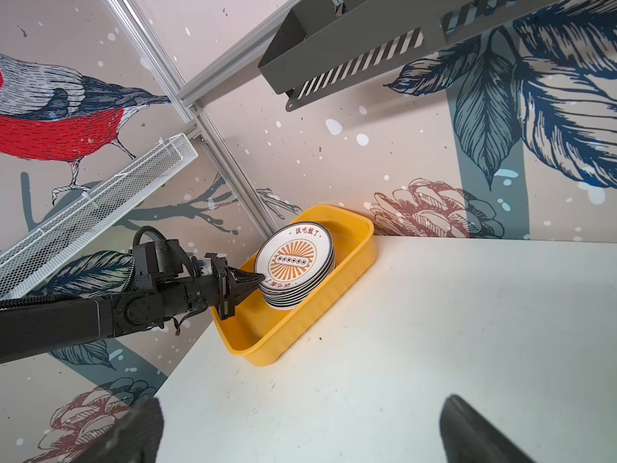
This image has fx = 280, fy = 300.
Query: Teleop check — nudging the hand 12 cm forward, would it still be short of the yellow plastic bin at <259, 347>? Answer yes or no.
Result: Yes.
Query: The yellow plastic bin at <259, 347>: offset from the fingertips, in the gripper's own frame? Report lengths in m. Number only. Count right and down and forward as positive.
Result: (-0.067, 0.267, 0.293)
